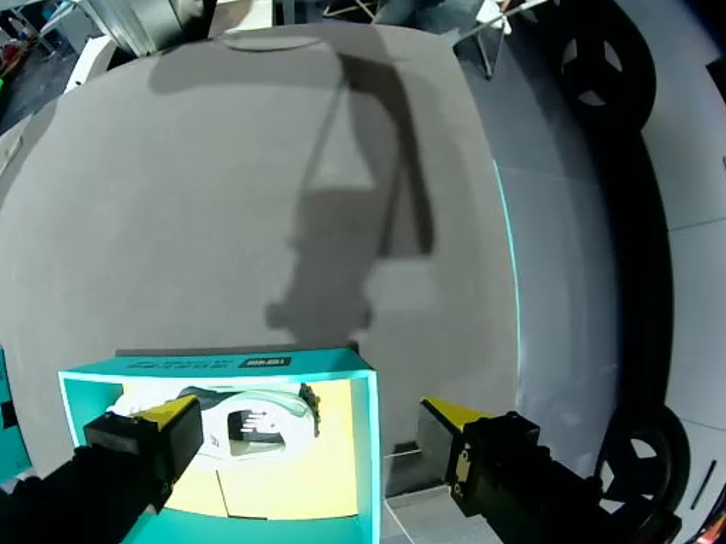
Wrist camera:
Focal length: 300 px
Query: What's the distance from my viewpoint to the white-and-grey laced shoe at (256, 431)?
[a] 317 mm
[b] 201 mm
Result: [a]
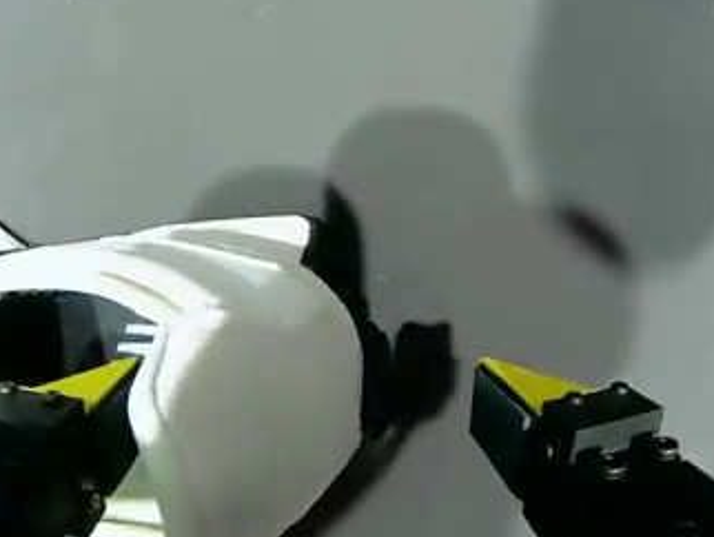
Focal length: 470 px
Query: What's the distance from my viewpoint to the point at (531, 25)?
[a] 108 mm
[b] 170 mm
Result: [b]
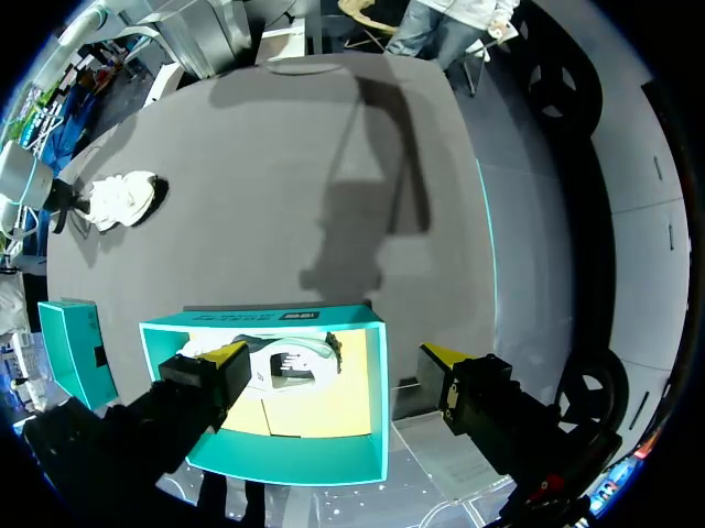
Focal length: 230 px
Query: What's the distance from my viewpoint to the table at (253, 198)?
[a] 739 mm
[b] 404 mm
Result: [b]
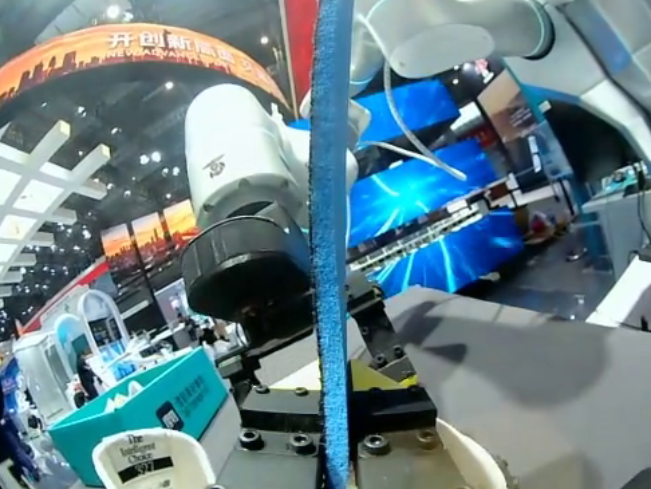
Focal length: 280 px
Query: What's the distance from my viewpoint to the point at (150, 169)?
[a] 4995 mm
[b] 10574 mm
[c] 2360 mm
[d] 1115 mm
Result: [a]
